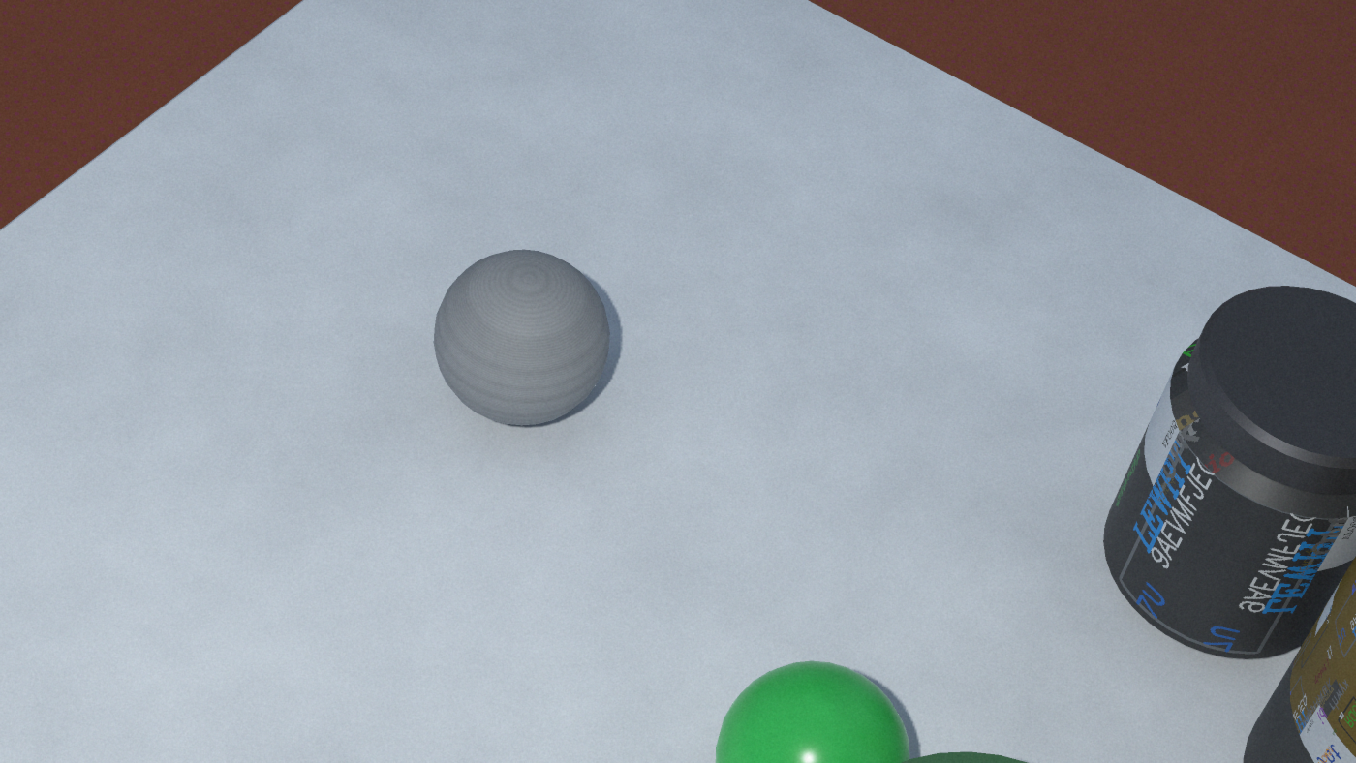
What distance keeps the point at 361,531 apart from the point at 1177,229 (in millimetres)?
305

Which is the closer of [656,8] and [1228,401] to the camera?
[1228,401]

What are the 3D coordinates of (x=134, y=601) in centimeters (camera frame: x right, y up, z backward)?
(-15.0, -6.1, -62.3)

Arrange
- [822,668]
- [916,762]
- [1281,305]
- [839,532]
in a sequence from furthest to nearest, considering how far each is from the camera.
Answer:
[839,532] > [1281,305] > [822,668] > [916,762]

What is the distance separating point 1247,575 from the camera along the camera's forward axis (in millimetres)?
622

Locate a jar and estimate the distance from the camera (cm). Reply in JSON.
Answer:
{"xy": [1246, 478], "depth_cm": 60.2}

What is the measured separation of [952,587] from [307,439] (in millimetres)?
195

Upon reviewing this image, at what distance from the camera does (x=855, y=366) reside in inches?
28.10

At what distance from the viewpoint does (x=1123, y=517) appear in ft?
2.15

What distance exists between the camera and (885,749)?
1.873ft

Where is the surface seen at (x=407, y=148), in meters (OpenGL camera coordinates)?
(-0.090, 0.078, -0.751)

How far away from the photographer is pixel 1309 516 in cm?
60.0

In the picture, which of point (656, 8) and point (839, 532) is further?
point (656, 8)

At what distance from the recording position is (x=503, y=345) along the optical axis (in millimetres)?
644

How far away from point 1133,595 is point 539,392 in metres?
0.18

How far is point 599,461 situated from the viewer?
26.62 inches

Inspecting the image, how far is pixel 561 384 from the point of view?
651 mm

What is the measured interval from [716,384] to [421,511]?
104mm
